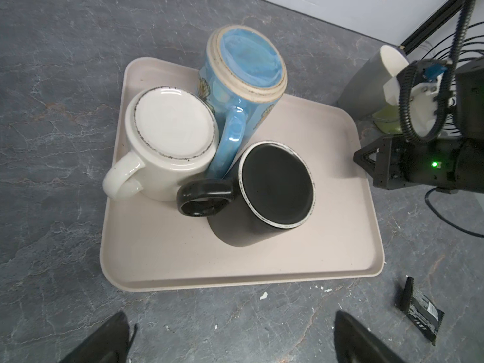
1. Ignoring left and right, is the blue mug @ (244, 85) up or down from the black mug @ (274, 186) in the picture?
up
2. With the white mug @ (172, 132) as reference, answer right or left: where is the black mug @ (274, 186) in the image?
right
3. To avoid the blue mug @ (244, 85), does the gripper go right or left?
left
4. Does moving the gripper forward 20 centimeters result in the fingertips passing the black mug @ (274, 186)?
yep
